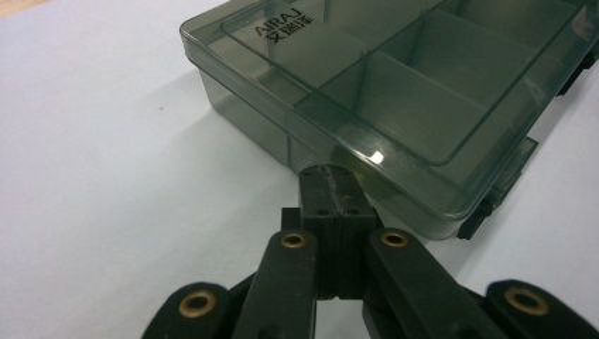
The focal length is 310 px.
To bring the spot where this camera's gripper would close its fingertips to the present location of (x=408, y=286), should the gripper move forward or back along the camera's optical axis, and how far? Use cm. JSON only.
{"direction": "back", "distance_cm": 5.8}

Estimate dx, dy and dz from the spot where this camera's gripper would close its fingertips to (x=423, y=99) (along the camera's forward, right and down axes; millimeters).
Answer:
(4, 38, -34)

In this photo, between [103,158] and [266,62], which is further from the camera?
[103,158]

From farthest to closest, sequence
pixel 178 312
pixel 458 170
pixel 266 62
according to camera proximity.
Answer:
pixel 266 62
pixel 458 170
pixel 178 312

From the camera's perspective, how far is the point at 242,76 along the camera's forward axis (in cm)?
12.1

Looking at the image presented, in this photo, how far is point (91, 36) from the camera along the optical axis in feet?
0.683

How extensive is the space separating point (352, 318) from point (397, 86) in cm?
8.9

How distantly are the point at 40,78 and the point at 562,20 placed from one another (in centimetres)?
28.9

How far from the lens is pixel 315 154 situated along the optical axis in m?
0.116

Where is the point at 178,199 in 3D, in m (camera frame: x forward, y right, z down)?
(0.137, -0.054, 0.013)

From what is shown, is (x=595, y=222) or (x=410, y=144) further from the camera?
(x=595, y=222)

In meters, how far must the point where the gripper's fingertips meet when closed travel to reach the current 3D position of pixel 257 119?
0.047

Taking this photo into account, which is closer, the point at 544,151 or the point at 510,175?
the point at 510,175

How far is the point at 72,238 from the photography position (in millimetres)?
125

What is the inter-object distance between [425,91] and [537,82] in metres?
0.045

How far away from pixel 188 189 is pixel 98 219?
0.127 feet

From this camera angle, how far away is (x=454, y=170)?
97 millimetres

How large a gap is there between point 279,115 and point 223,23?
0.196ft

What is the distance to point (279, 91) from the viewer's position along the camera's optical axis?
0.116 metres

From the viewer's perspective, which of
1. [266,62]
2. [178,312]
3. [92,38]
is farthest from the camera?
[92,38]

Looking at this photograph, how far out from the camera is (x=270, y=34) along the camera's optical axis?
14.0 centimetres

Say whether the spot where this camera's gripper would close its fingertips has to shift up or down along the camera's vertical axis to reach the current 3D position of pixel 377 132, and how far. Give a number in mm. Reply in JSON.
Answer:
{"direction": "up", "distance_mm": 20}

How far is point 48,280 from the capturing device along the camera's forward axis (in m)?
0.115

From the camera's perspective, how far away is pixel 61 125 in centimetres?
16.1

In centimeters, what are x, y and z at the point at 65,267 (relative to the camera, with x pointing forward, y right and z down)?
(11.8, -9.1, 3.8)

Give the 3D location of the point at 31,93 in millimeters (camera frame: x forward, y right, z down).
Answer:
(174, -153, -43)

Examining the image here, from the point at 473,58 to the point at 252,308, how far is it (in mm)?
155
